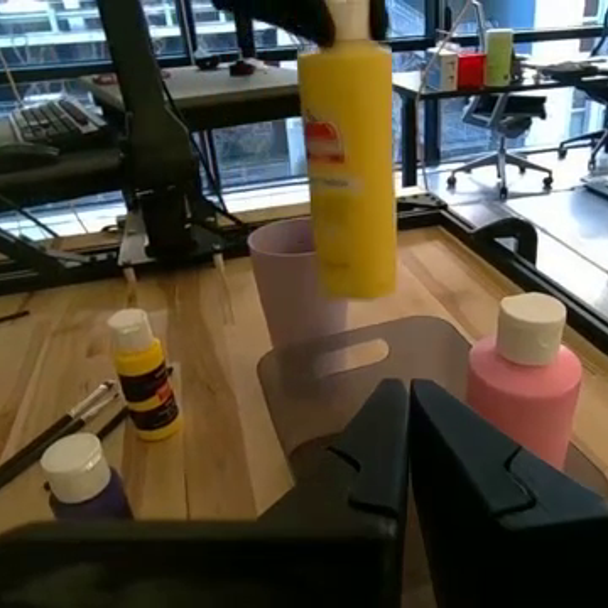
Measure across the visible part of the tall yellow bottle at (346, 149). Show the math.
True size: about 4.4 cm
Endpoints: (308, 150), (391, 148)
Apparent size = sqrt((391 - 308)^2 + (150 - 148)^2) = 83 px
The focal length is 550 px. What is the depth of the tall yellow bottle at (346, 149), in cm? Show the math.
Depth = focal length * true size / apparent size = 550 * 4.4 / 83 = 29.2 cm
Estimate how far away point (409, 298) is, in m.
0.595
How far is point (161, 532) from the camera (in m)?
0.034
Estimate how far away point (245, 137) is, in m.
3.544
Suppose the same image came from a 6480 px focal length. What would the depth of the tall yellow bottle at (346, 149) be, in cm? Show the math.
Depth = focal length * true size / apparent size = 6480 * 4.4 / 83 = 343.5 cm
